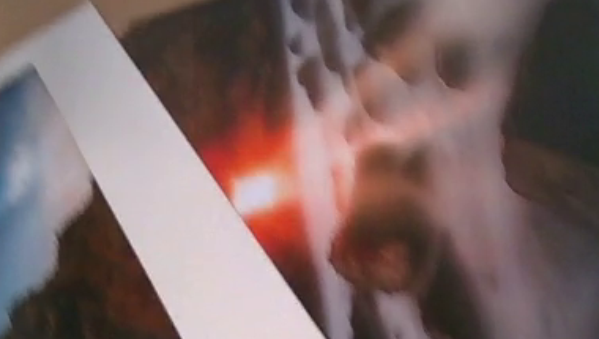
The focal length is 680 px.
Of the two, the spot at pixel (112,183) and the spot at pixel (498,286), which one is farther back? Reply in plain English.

The spot at pixel (112,183).

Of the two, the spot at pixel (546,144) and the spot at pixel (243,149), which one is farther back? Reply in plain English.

The spot at pixel (243,149).

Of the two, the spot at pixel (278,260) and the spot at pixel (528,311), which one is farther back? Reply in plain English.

The spot at pixel (278,260).

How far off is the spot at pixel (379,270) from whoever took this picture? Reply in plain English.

I'd say 11.0in.

